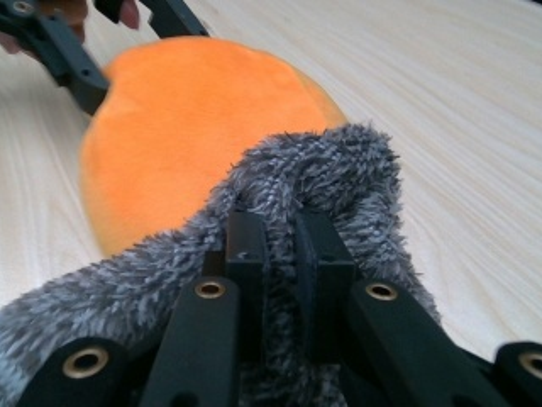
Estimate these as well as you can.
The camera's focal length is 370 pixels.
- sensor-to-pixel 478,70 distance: 13.6 in
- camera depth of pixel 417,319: 2.5 in
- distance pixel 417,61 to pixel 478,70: 2.0 in
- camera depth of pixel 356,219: 4.0 in
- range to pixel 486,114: 11.9 in
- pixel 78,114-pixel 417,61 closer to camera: Pixel 78,114
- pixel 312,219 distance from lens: 3.5 in
